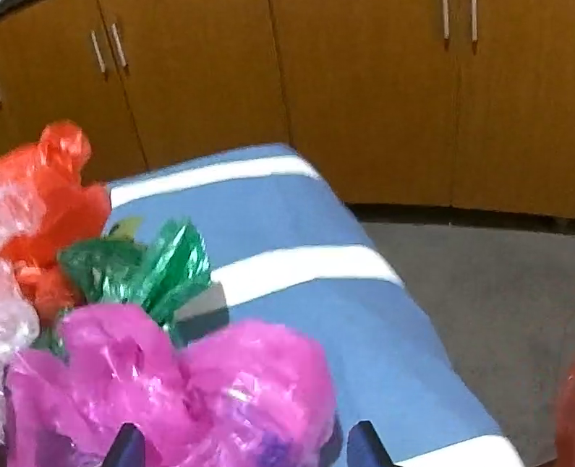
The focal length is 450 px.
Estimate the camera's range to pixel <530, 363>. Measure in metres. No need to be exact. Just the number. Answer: 0.75
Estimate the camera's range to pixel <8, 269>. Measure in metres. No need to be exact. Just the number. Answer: 0.13
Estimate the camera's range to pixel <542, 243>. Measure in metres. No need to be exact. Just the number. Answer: 1.02
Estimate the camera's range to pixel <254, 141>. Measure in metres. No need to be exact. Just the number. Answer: 1.05
